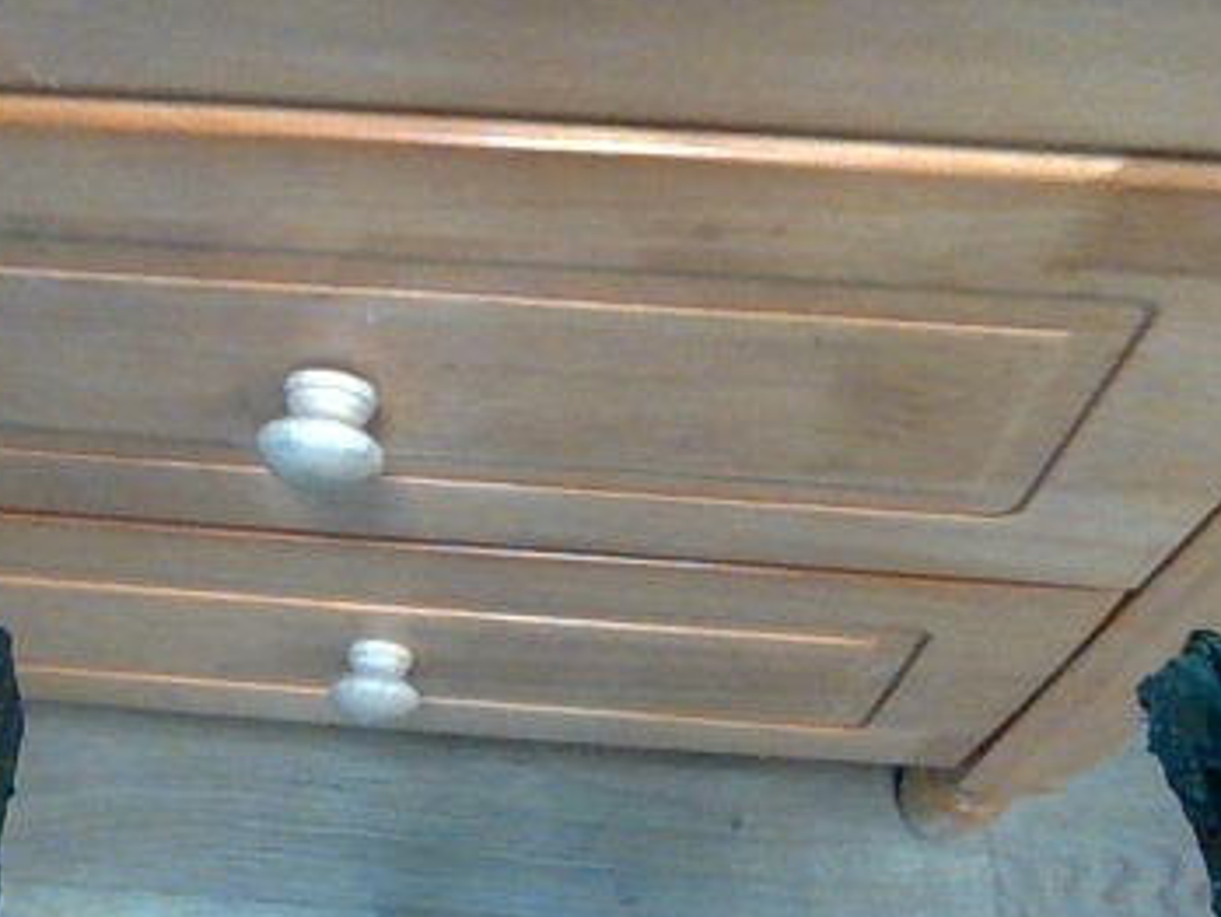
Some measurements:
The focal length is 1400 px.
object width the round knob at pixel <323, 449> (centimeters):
1.8
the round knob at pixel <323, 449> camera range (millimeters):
256
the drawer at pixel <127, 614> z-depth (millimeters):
390
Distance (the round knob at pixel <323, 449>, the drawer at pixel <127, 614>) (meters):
0.160
